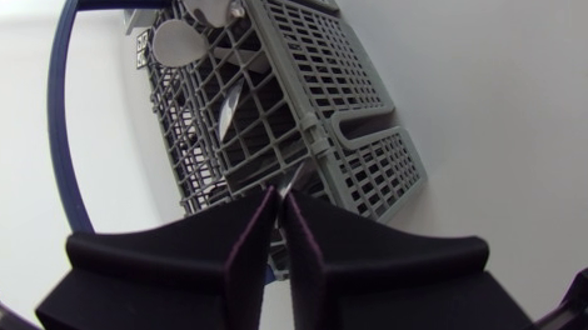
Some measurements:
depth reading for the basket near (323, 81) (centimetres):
15.6
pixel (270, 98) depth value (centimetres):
14.1
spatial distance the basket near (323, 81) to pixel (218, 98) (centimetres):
6.3
